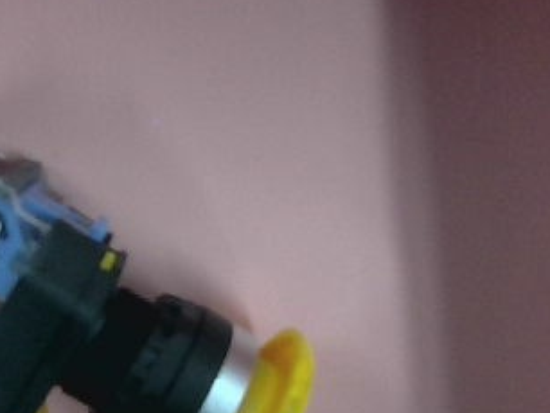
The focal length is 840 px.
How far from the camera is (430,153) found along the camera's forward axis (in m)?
0.161

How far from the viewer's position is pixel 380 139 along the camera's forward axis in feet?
0.521

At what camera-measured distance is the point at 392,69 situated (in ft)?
0.513

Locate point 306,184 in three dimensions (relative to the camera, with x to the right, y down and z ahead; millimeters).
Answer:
(6, -4, 158)

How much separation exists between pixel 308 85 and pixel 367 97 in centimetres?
1.1

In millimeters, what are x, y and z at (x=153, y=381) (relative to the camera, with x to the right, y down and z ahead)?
(-19, 28, 130)

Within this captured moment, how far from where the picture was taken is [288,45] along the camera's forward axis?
0.500 feet

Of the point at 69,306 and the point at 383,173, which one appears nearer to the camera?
the point at 69,306

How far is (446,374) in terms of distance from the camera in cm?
17.2

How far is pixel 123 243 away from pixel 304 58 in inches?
1.87

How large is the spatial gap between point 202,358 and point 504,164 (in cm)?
7.1

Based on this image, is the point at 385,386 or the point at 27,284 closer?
the point at 27,284

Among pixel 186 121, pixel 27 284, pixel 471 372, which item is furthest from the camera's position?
pixel 471 372

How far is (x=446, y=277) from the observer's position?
16.7 cm

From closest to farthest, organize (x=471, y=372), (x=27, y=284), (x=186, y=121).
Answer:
1. (x=27, y=284)
2. (x=186, y=121)
3. (x=471, y=372)

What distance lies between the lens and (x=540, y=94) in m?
0.162

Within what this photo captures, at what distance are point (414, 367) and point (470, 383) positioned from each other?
0.013m

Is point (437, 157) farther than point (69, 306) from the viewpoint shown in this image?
Yes

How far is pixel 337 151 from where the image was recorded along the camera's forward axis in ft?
0.519

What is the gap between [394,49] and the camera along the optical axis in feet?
0.510

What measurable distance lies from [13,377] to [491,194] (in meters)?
0.095

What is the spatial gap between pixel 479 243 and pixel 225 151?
53 millimetres

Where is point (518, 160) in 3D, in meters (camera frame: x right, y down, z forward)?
(0.046, -0.008, 0.164)
